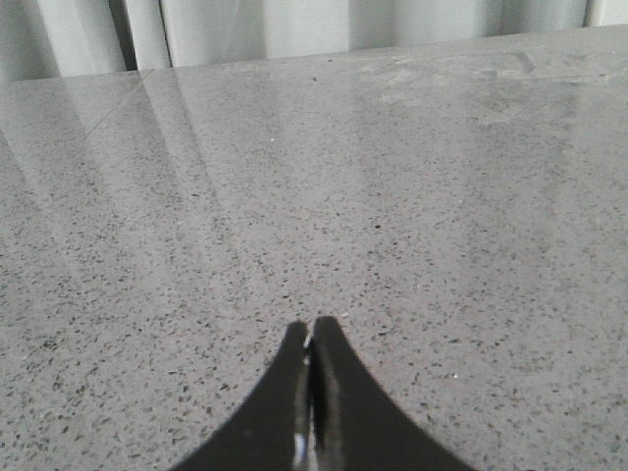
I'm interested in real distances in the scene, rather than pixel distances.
**Question:** Distance from the spot at pixel column 555, row 431 to the spot at pixel column 427, row 167?
**Answer:** 7.8 inches.

**Question:** Which one is farther, camera-wise: the spot at pixel column 600, row 340 or the spot at pixel column 197, row 159?
**Answer:** The spot at pixel column 197, row 159.

**Question:** Need the closer of the spot at pixel column 145, row 153 and the spot at pixel column 393, row 184 to the camera.
**Answer:** The spot at pixel column 393, row 184.

